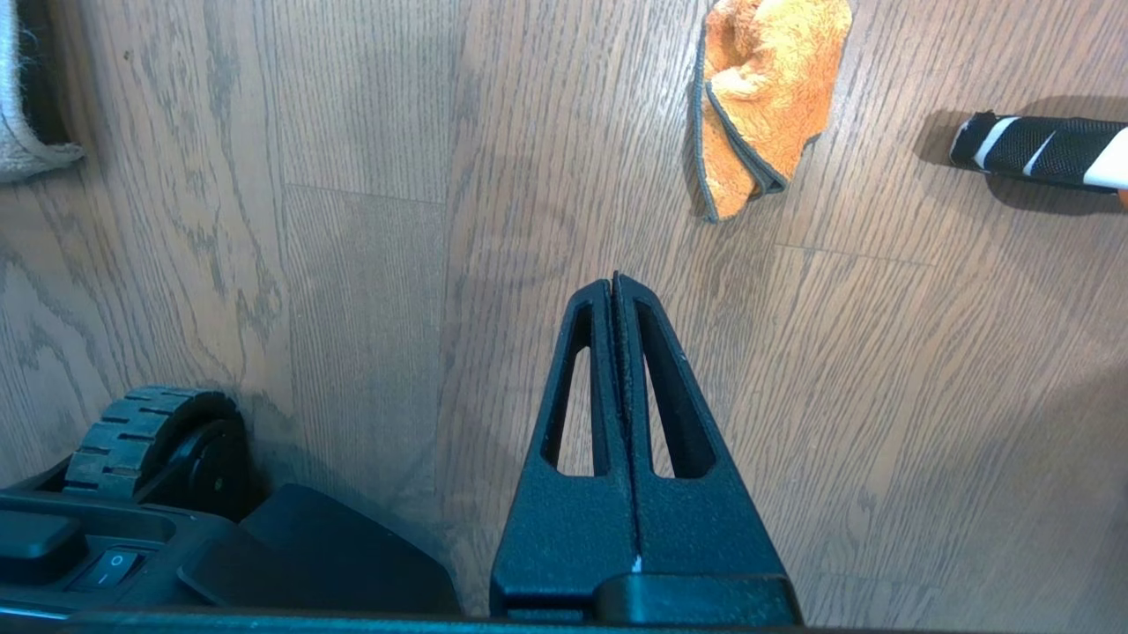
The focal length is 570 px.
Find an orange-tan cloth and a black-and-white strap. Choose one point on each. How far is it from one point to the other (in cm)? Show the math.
Orange-tan cloth: pixel (769, 54), depth ~ 32.7 cm
Black-and-white strap: pixel (1040, 148), depth ~ 31.1 cm
Difference across the image ~ 15.7 cm
Depth difference = 32.7 - 31.1 = 1.6 cm
Total distance = sqrt(difference across the image**2 + depth difference**2) = sqrt(15.7**2 + 1.6**2) = 15.8 cm
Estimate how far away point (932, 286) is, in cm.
43.5
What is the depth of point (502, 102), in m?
0.401
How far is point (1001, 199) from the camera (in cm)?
40.8
